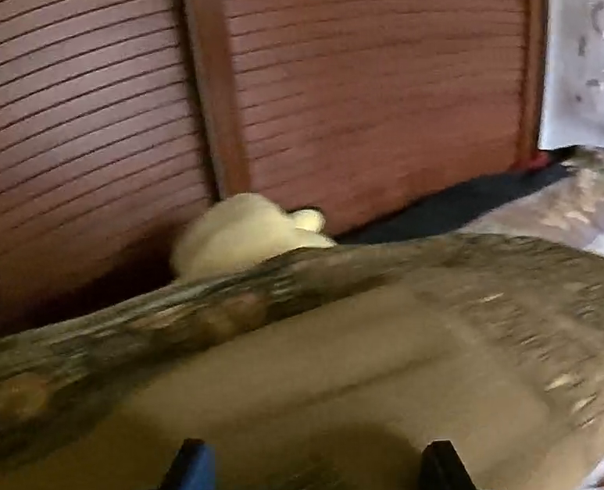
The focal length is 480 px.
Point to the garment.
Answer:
[361,368]

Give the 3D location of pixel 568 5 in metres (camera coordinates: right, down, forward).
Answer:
(0.999, -0.986, 1.543)

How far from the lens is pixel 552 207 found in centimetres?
77.8

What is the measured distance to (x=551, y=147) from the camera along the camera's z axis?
98.6 centimetres

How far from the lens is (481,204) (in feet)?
2.622

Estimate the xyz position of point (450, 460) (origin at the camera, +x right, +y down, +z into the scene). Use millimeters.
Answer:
(33, 46, 96)

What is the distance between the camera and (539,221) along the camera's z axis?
2.426ft

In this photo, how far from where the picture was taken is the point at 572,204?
788 mm

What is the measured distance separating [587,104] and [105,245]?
5.963 ft

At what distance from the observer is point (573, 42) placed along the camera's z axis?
1.595 metres

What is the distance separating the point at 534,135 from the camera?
40.99 inches

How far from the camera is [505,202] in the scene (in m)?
0.803
